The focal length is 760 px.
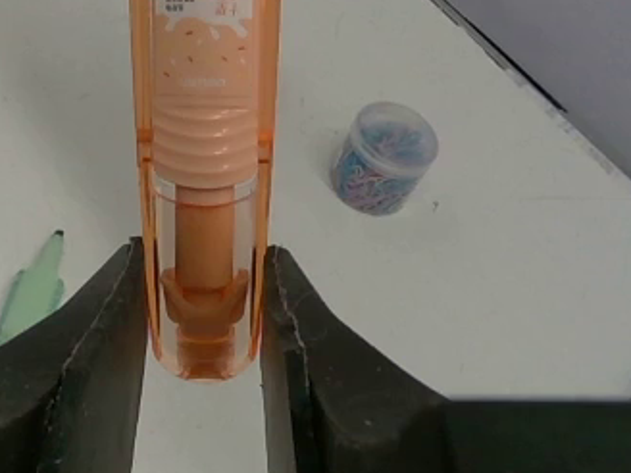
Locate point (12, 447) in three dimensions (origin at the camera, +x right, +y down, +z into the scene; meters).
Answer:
(-0.023, 0.016, 0.057)

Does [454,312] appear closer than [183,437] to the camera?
No

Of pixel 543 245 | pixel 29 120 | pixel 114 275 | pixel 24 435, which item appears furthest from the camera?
pixel 543 245

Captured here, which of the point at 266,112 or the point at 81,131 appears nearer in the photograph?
the point at 266,112

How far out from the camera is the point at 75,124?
1.603 ft

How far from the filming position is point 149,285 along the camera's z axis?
139 millimetres

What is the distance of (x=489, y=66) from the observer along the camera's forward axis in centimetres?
66.2

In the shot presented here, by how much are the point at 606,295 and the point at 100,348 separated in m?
0.515

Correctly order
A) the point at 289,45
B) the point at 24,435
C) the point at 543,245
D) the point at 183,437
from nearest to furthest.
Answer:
the point at 24,435
the point at 183,437
the point at 543,245
the point at 289,45

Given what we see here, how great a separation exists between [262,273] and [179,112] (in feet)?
0.106

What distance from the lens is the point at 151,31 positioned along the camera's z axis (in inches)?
4.83

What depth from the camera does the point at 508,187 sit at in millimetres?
585

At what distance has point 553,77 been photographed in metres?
0.682

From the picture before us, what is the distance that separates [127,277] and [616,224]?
1.780 ft

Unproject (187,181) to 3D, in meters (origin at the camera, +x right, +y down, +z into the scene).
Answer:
(-0.022, -0.010, 0.129)

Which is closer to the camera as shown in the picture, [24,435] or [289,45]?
[24,435]

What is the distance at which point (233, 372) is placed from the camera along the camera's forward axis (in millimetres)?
147

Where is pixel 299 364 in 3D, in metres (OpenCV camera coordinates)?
(-0.002, 0.015, 0.091)

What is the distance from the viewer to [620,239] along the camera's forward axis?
1.940 ft

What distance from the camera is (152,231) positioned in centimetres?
13.6

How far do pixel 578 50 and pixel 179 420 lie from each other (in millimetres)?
465

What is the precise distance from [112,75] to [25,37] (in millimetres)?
70

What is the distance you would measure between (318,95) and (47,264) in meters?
0.254
